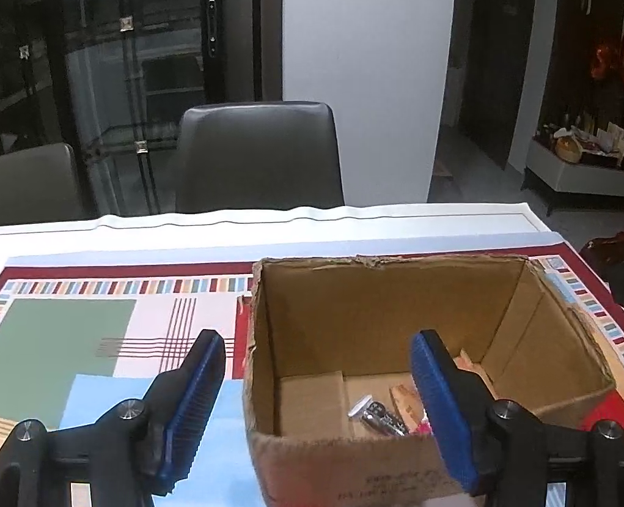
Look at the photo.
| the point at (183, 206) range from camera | 844 mm |
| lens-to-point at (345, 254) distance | 536 mm |
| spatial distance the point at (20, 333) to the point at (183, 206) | 518 mm |
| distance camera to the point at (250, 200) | 850 mm |
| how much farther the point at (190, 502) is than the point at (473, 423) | 178 mm |
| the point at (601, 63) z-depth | 1649 mm |
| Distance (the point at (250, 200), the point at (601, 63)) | 2413 mm |
